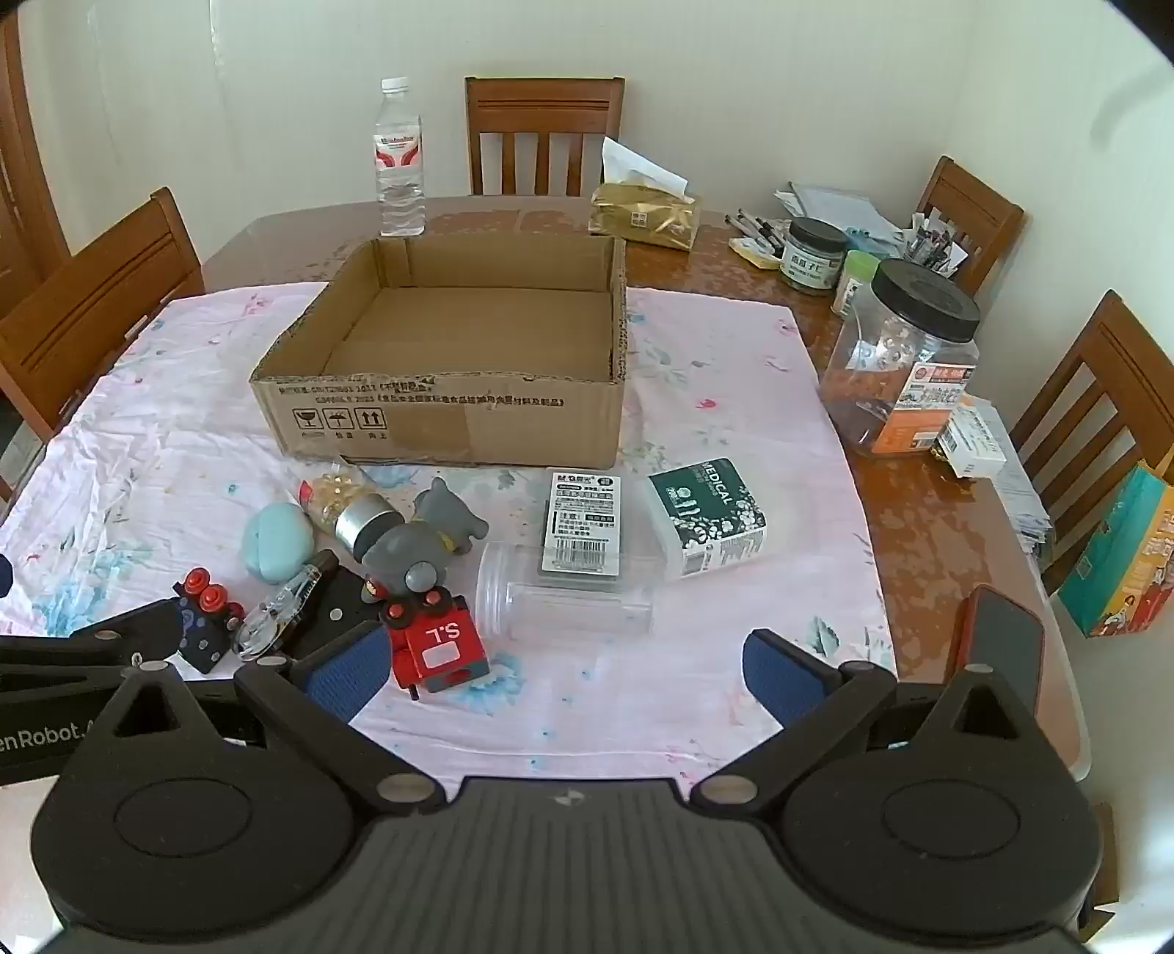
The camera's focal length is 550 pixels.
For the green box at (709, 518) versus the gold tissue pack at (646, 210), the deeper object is the gold tissue pack.
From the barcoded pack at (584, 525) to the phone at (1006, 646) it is 0.306 m.
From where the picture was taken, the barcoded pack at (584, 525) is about 0.334 m away.
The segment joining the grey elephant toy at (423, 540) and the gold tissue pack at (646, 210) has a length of 0.516 m.
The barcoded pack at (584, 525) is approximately 0.045 m in width.
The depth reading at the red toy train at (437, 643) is 0.263 m.
